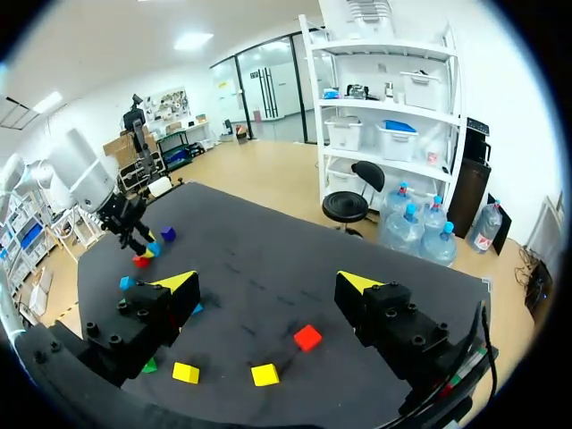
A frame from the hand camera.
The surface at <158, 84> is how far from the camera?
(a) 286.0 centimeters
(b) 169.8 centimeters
(a) 286.0 centimeters
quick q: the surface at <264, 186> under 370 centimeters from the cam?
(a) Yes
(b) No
(a) Yes
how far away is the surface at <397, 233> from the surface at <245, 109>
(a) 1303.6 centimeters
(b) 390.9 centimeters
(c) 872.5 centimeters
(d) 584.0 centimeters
(b) 390.9 centimeters
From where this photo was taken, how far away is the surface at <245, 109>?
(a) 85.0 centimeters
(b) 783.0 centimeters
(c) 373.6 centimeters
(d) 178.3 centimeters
(c) 373.6 centimeters
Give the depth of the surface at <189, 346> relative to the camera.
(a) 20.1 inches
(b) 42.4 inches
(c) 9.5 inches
(c) 9.5 inches
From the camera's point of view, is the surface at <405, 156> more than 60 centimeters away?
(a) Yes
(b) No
(a) Yes
